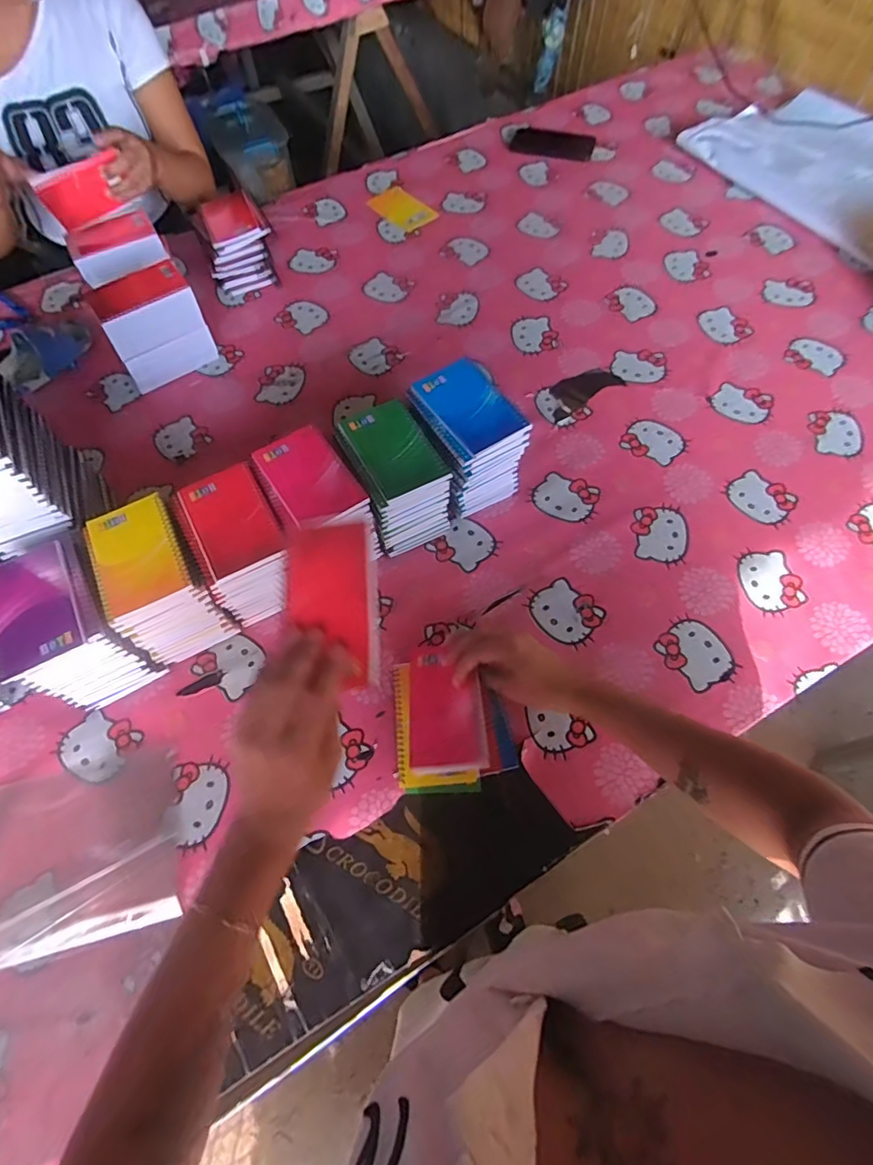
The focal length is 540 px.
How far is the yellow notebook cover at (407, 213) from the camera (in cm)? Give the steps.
Opposite edges: (368, 202), (438, 216)
Actual size ≈ 13.8 cm
Apparent size = √((438 − 368)² + (216 − 202)²) = 71 px
Distance = focal length × actual size / apparent size = 540 × 13.8 / 71 = 105.0 cm
